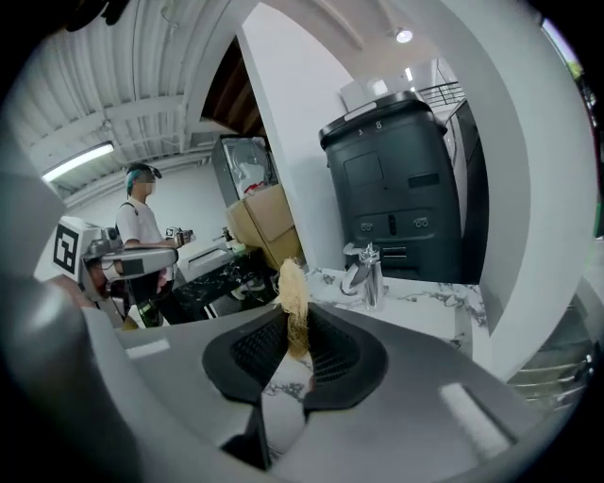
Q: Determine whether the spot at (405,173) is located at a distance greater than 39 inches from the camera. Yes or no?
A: no
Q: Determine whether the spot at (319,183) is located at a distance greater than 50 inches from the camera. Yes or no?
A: no
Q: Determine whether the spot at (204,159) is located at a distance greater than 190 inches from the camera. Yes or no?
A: no
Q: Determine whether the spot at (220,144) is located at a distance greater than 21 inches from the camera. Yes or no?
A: yes
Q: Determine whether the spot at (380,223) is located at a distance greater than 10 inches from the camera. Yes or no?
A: yes
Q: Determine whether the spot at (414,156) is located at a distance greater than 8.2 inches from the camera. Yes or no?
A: yes
